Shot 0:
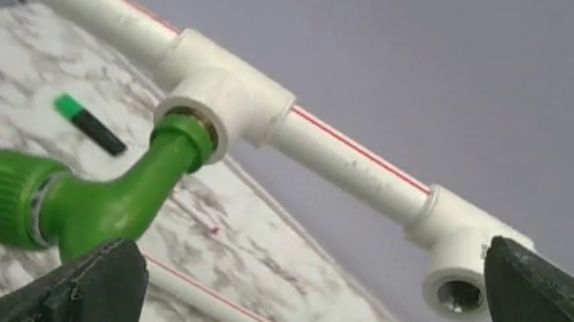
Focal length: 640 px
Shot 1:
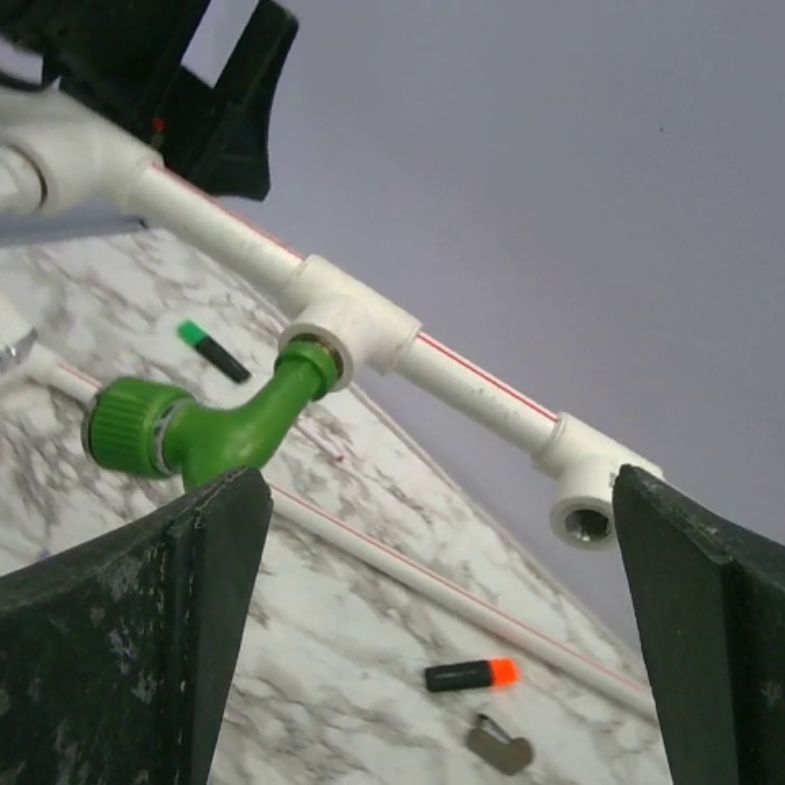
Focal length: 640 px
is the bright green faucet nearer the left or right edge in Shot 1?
left
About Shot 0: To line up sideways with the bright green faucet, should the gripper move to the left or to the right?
left
